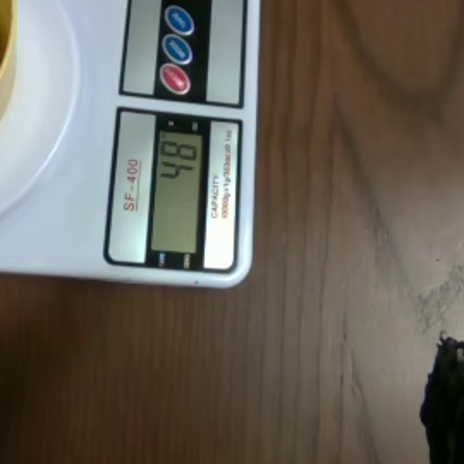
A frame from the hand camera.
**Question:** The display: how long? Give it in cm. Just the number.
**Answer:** 5.2

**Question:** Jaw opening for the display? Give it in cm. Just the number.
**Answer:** 1.9

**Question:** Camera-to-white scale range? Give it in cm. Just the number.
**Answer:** 23.5

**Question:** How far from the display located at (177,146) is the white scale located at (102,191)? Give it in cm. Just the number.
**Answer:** 3.8

